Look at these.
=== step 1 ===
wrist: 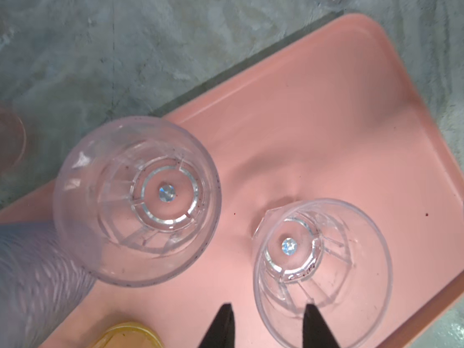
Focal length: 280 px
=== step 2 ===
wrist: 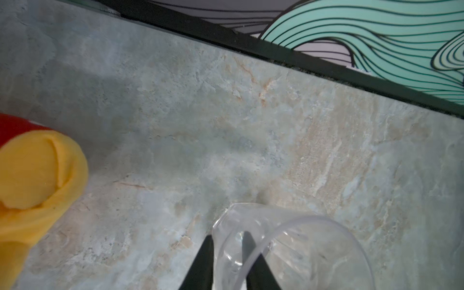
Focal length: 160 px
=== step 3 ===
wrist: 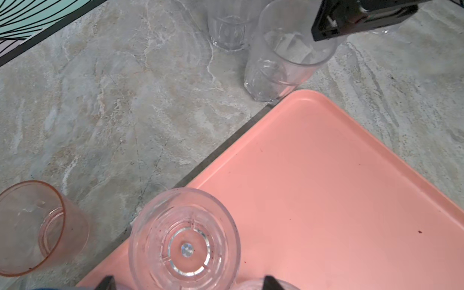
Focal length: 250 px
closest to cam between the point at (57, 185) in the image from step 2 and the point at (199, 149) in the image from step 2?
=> The point at (57, 185) in the image from step 2
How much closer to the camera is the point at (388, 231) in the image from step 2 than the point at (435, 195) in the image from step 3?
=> 9.9 centimetres
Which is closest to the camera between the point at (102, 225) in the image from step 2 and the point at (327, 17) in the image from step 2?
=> The point at (102, 225) in the image from step 2
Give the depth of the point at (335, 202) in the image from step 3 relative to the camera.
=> About 30.7 centimetres
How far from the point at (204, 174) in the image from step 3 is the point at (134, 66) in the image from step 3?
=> About 18.7 centimetres
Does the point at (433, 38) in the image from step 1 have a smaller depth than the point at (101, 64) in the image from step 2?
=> No
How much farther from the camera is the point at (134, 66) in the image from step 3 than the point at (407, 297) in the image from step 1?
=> 10.0 centimetres
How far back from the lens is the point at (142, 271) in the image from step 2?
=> About 13.5 centimetres
